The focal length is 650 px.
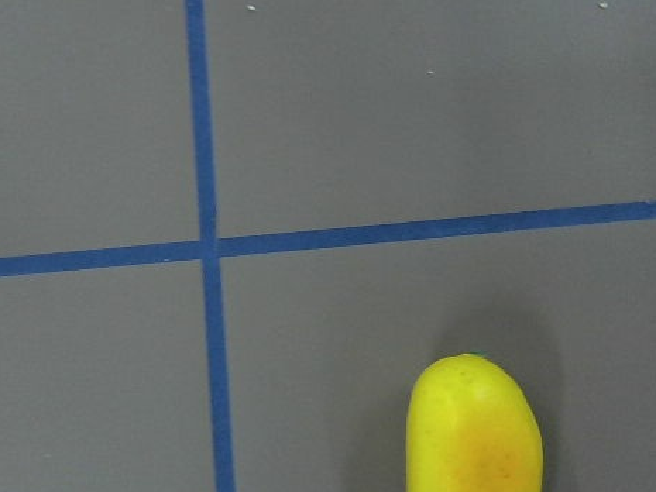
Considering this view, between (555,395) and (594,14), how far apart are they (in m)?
0.207

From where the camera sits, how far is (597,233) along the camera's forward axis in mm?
359

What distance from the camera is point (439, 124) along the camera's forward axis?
13.98 inches

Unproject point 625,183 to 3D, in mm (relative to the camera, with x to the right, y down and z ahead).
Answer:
(160, -33, 362)

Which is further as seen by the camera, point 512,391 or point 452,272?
point 452,272

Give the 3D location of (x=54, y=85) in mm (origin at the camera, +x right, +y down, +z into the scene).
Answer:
(-145, -86, 340)

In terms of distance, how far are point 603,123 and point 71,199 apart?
288 millimetres

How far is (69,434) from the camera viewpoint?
1.094ft

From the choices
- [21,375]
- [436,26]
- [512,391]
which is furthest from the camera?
[436,26]

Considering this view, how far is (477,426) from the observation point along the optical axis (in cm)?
30.0

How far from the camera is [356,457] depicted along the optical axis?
34.5cm

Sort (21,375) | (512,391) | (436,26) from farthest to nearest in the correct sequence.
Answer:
(436,26) → (21,375) → (512,391)

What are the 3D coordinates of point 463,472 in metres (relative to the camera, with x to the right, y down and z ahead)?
(0.061, 0.102, 0.299)

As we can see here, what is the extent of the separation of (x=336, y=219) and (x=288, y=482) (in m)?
0.140

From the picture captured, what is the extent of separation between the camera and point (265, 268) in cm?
34.5

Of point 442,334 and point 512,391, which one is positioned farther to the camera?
point 442,334

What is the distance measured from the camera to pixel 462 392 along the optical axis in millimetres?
303

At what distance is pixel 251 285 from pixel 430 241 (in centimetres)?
9.8

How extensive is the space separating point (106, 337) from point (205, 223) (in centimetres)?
7.9

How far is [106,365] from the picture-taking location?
0.336 m

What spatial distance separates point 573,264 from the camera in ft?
1.174

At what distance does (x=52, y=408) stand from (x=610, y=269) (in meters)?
0.303
